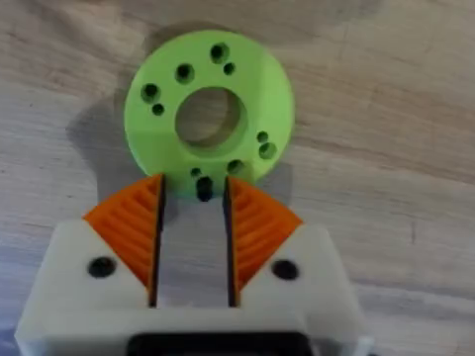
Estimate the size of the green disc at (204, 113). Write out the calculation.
True span ≈ 9.5 cm
Endpoints: (125, 113), (293, 113)
Apparent span = 293 - 125 = 168 px
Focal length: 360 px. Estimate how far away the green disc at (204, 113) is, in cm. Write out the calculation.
Distance from the camera = focal length * true span / apparent span = 360 * 9.5 / 168 = 20.4 cm
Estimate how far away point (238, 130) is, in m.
0.201
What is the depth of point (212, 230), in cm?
23.5
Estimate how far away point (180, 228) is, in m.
0.232
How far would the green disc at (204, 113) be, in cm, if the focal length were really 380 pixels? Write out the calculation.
Distance from the camera = focal length * true span / apparent span = 380 * 9.5 / 168 = 21.5 cm
